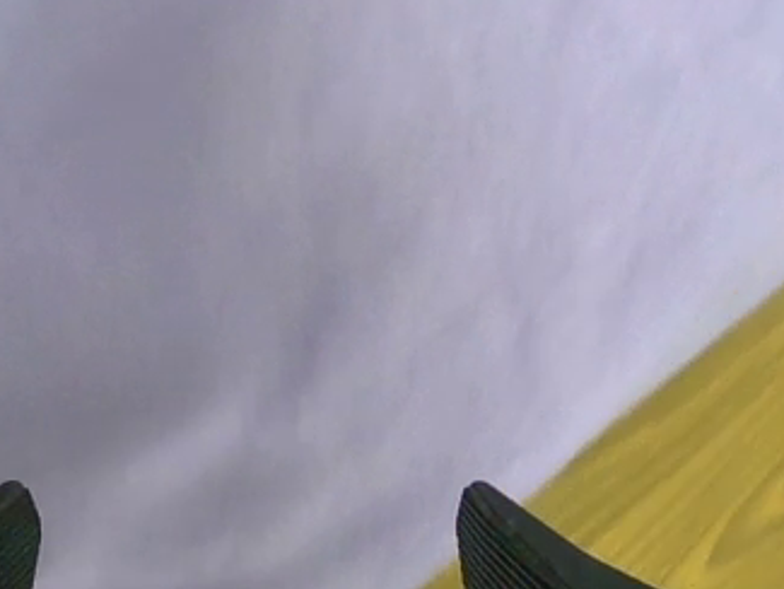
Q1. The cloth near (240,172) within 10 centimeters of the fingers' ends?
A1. yes

